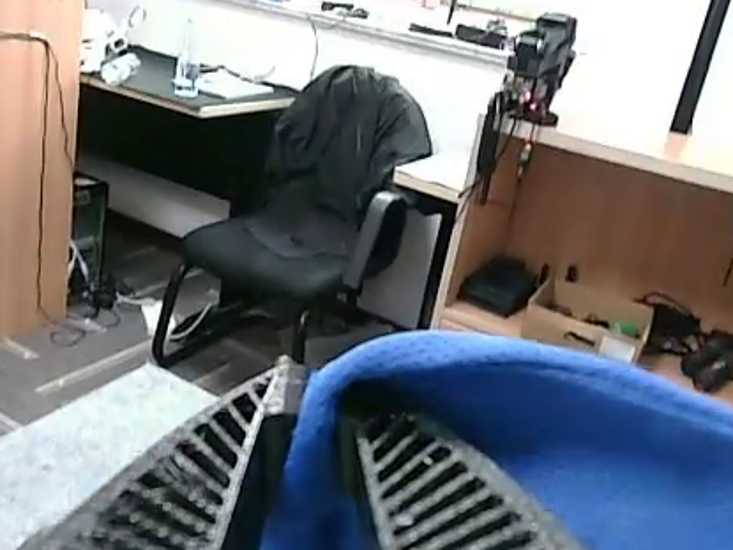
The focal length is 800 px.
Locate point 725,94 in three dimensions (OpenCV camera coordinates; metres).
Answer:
(0.863, -0.435, 1.951)

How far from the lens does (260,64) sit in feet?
8.331

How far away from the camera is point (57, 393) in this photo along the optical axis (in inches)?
77.26

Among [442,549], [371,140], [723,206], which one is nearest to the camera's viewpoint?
[442,549]

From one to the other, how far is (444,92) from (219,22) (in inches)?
33.17

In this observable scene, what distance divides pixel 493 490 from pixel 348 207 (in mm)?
1888

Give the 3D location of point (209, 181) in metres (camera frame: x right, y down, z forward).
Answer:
(-0.518, -0.308, 2.617)

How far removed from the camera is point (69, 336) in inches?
87.84

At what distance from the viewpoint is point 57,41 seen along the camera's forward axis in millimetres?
2026

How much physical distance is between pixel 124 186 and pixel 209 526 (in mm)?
2887

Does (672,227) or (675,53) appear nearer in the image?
(672,227)

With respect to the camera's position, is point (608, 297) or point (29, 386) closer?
point (608, 297)

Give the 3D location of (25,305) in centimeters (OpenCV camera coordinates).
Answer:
(-93.7, 8.2, 219.4)

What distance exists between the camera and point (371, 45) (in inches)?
91.55

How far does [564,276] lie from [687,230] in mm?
249

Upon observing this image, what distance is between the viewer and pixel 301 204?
80.77 inches

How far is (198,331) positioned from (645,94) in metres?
1.343

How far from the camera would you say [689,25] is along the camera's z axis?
6.447 feet

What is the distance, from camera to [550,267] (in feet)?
5.308

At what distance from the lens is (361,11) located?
2360mm

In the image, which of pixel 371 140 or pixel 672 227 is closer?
pixel 672 227

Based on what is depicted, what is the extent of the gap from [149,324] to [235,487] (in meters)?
2.342

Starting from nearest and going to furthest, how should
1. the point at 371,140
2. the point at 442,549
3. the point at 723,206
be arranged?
the point at 442,549, the point at 723,206, the point at 371,140
